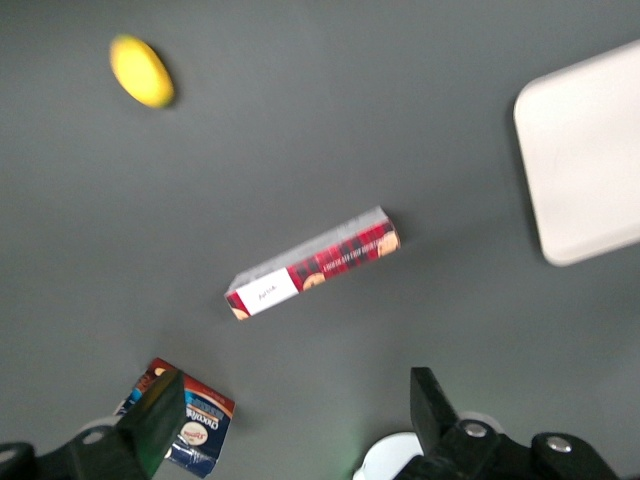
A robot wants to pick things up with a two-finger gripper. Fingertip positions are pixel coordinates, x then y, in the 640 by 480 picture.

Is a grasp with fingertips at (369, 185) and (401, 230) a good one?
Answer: No

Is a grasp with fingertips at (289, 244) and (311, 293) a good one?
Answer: Yes

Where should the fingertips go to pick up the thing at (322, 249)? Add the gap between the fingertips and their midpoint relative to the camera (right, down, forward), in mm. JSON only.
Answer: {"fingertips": [[288, 247], [313, 289]], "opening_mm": 71, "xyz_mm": [-30, 33, 537]}

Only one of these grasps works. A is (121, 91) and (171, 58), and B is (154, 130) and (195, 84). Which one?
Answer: A

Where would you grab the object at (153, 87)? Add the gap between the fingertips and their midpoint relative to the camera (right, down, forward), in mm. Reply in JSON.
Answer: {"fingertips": [[124, 92], [169, 57]], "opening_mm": 76, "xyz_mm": [-228, -220, 499]}

